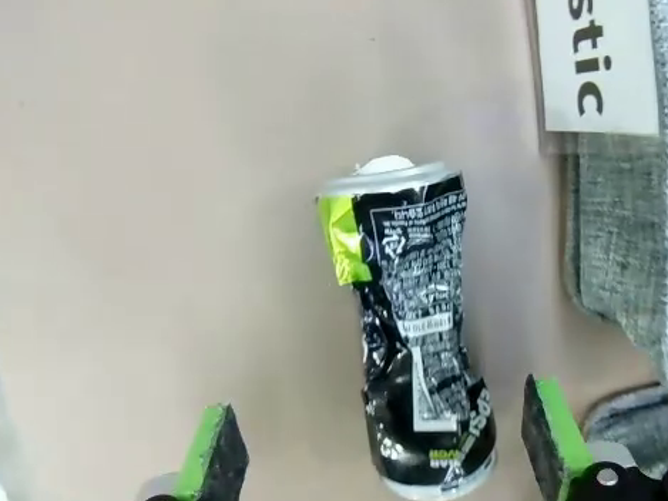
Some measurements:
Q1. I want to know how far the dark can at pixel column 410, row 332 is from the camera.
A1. Roughly 18.5 cm.

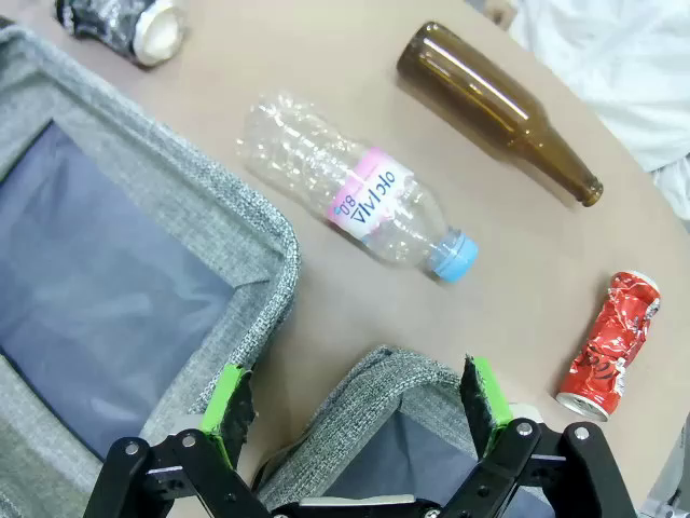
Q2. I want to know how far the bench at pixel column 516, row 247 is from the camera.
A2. Roughly 29.0 cm.

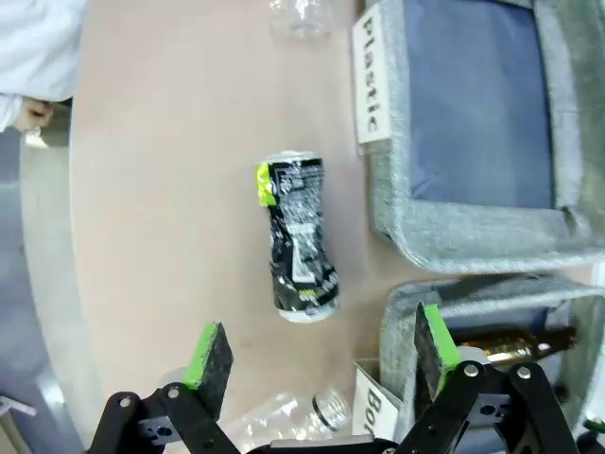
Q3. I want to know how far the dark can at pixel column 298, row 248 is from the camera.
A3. Roughly 26.4 cm.

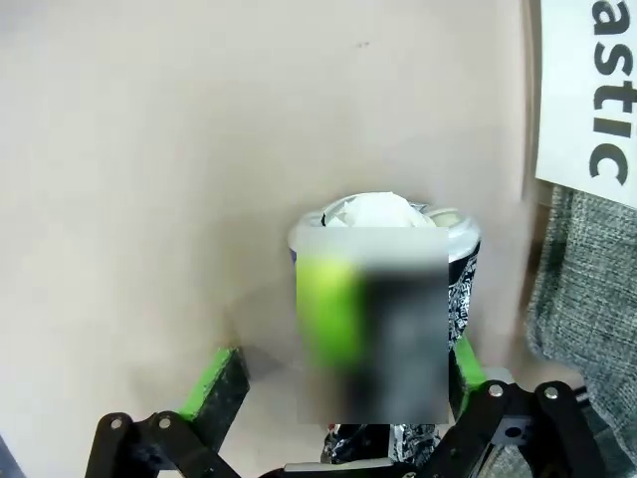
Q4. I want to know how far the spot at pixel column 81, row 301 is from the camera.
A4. Roughly 12.9 cm.

